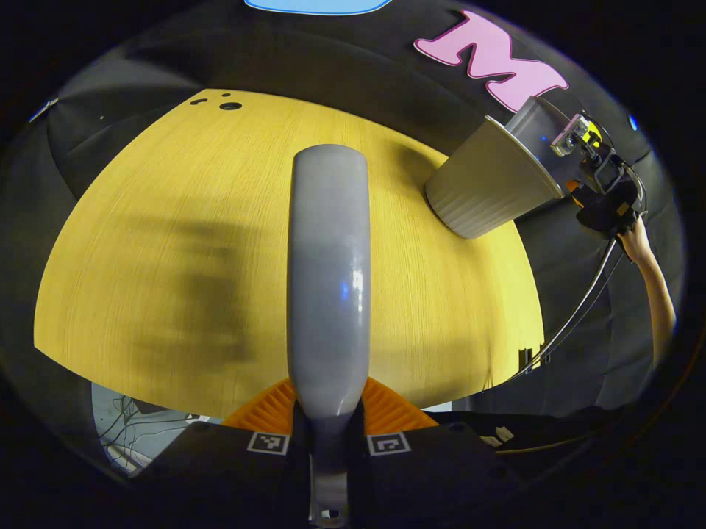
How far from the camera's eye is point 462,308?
0.353 metres

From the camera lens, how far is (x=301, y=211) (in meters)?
0.104

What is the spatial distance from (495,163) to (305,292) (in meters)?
0.383

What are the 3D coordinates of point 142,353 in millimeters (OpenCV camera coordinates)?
(-186, 91, 132)

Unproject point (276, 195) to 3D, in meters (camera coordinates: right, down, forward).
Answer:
(-0.094, -0.099, 0.272)

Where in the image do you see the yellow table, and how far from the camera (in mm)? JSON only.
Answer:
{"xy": [155, 220], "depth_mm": 184}

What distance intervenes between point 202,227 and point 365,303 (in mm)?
205

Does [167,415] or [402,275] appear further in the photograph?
[167,415]

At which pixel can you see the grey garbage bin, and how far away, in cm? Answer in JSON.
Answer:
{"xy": [489, 188], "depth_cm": 33.0}

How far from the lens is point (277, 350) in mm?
201

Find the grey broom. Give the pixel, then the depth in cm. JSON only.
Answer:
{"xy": [329, 279], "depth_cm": 10.0}

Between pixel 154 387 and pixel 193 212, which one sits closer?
pixel 154 387

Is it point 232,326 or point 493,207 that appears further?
point 493,207

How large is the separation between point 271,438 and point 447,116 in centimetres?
70.0

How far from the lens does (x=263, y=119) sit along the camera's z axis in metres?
0.339

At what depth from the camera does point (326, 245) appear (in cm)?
10.2

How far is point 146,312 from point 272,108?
48.2cm

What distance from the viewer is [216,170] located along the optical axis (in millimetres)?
247

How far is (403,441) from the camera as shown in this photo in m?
0.063

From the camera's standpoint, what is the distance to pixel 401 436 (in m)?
0.066

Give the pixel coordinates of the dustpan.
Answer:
(540, 137)
